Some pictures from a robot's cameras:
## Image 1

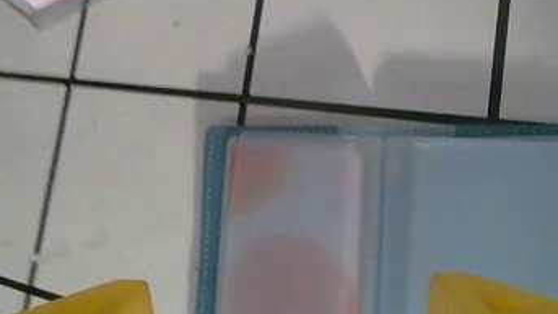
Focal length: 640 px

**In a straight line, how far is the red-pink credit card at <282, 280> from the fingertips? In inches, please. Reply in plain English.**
The red-pink credit card at <282, 280> is 6 inches away.

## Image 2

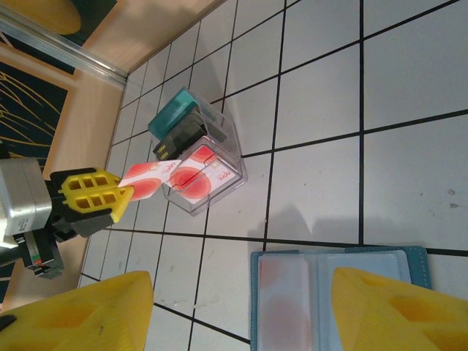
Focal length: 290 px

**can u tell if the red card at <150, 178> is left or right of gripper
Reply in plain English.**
Left, as far as I can tell.

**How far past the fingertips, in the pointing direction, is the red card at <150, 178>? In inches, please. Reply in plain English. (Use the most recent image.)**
Around 8 inches forward.

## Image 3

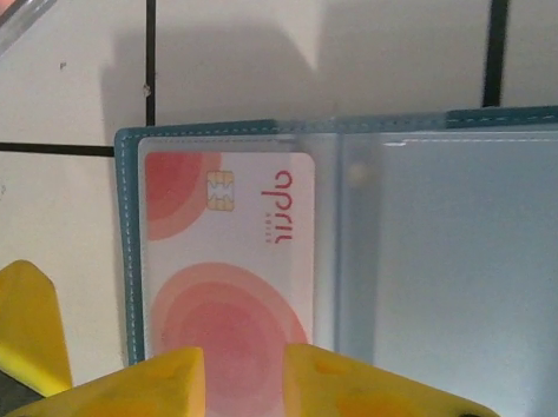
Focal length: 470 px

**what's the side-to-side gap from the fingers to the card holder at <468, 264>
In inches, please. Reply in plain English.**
Around 2 inches right.

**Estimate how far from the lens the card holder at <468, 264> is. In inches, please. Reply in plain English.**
4 inches.

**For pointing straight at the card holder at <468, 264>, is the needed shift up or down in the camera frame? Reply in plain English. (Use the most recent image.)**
Go up.

